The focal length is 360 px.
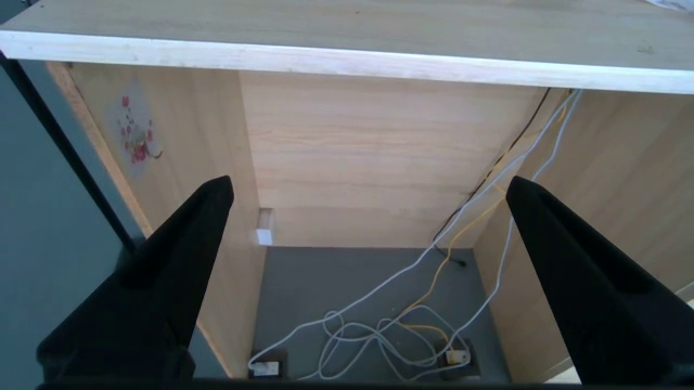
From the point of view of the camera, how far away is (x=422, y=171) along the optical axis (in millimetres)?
989

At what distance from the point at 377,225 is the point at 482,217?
0.326 metres

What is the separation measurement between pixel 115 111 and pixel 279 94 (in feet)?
1.716

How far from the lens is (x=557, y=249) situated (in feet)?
0.336

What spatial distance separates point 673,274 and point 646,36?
512 mm

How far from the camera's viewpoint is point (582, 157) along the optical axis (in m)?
0.779

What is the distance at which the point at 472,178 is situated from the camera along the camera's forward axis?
101.3 cm

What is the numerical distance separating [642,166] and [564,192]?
19.1 cm

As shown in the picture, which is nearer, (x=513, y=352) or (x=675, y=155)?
(x=675, y=155)

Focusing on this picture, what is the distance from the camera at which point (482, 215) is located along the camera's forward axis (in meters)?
1.135

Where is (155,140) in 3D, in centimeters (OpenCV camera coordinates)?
(-20.0, -6.6, 37.7)

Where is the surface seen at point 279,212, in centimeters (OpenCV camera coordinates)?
(-20.6, 2.9, 108.6)

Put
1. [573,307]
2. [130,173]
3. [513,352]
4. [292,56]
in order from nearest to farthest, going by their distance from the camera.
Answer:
[573,307] < [292,56] < [130,173] < [513,352]

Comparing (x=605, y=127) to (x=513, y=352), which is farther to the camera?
(x=513, y=352)

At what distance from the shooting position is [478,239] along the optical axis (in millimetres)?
1218

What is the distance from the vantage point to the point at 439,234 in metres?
1.199

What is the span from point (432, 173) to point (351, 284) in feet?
1.412

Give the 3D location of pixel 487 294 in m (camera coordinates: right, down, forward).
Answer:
(0.443, 0.289, 1.158)

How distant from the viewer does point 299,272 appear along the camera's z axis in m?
1.163

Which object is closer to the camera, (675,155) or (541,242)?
(541,242)

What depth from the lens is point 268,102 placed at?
31.76 inches

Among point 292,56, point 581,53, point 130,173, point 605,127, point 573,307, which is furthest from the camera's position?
point 605,127

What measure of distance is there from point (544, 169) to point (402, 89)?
40.9cm
